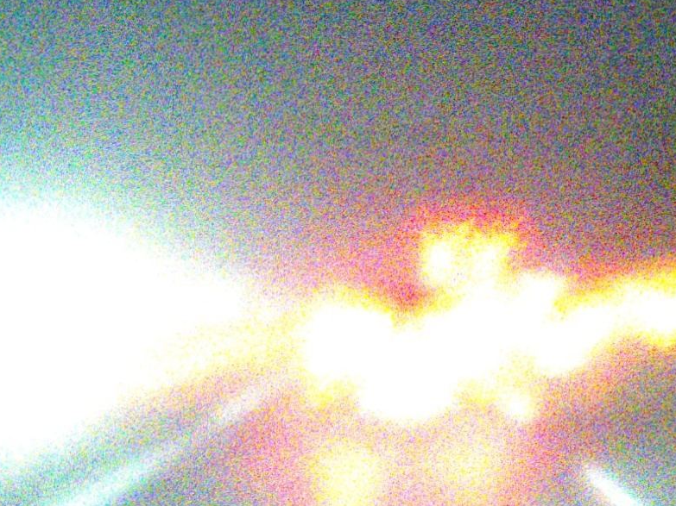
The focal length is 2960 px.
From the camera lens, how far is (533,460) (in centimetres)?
2886

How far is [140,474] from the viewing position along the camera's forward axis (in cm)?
2459

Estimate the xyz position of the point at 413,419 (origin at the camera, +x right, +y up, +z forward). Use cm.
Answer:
(74, -162, 2893)

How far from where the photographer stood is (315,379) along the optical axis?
29107 millimetres

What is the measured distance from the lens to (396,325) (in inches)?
1142

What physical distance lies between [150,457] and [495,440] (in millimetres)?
4007

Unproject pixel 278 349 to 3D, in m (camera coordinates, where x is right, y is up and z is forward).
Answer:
(-0.59, -0.94, 28.98)

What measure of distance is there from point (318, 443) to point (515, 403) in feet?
6.52

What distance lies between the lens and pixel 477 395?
29.0 m

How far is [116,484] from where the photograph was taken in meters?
23.4

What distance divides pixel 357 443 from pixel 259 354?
4.26ft

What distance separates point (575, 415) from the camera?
2906 centimetres

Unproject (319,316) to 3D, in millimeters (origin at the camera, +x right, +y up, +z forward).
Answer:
(-190, -619, 29013)

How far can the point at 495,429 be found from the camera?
29.1 m

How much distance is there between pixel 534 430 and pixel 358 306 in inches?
83.7

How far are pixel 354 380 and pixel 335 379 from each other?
0.19 metres

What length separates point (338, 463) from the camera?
29202 millimetres
